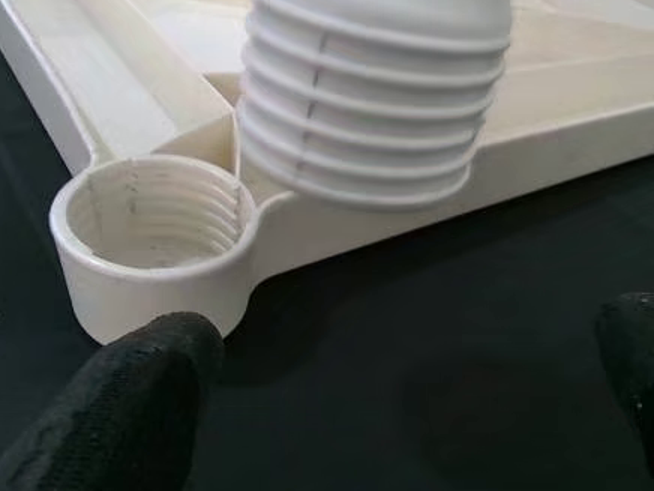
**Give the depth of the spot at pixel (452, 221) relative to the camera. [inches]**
around 10.6 inches

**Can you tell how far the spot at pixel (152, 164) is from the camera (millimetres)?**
around 184 millimetres

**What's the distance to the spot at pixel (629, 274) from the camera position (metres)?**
around 0.259 metres

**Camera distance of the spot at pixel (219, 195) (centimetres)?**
around 18.5 centimetres

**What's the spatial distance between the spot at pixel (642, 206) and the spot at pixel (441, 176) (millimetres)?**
around 210 millimetres

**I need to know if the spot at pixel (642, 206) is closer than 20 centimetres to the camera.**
no

